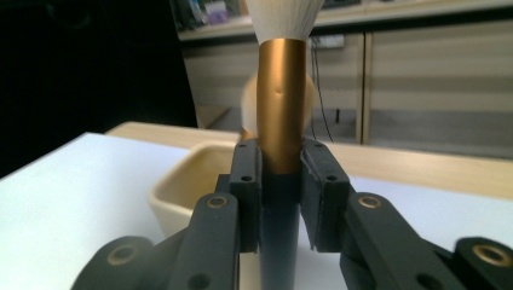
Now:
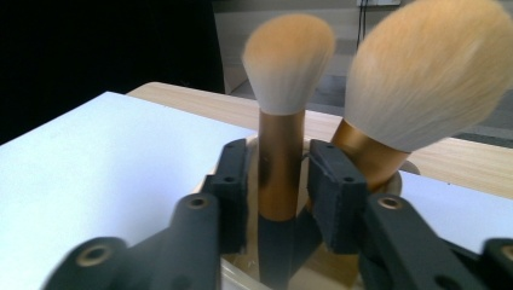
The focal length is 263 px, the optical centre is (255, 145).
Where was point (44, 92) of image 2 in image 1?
[17, 139]
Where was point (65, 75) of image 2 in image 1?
[40, 121]
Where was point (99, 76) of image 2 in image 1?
[74, 121]
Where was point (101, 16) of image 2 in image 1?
[76, 65]
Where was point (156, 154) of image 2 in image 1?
[136, 180]
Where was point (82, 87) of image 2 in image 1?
[57, 132]
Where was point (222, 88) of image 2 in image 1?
[195, 126]
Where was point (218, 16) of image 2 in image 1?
[188, 61]
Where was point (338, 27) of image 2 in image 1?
hidden
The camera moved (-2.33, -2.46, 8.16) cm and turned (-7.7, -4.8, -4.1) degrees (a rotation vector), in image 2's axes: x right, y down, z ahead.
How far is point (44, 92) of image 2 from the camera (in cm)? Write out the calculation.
Match in image 1: (17, 139)
Lens distortion: small
With the camera's turn undone = (17, 139) rotated by (7.7, 4.8, 4.1) degrees = (53, 89)
Shift in x = 53 − 44 = 9 px, too small to triangulate
Estimated depth ≈ 108.8 cm
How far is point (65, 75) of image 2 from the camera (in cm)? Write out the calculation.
Match in image 1: (40, 121)
Lens distortion: small
With the camera's turn undone = (40, 121) rotated by (7.7, 4.8, 4.1) degrees = (73, 73)
Shift in x = 73 − 65 = 8 px, too small to triangulate
Estimated depth ≈ 113.9 cm
